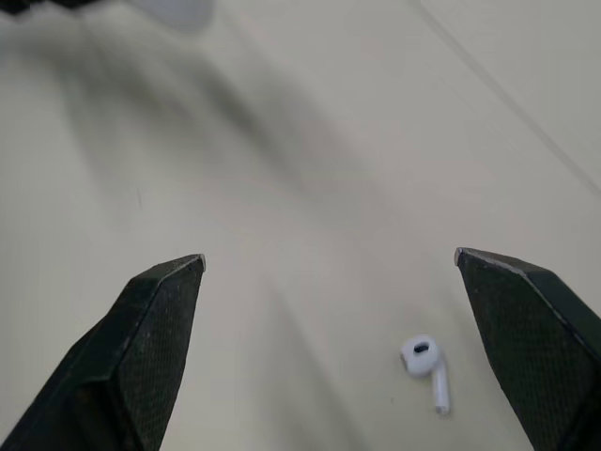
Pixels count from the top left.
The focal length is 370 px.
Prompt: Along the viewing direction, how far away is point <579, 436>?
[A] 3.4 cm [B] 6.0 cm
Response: B

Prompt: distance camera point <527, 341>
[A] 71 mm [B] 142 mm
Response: A

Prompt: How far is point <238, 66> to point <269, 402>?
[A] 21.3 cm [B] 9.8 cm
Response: A

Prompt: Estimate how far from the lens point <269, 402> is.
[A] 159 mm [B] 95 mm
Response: A

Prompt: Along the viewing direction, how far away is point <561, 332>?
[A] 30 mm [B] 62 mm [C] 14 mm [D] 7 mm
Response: B

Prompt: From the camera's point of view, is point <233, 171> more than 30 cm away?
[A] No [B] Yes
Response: A

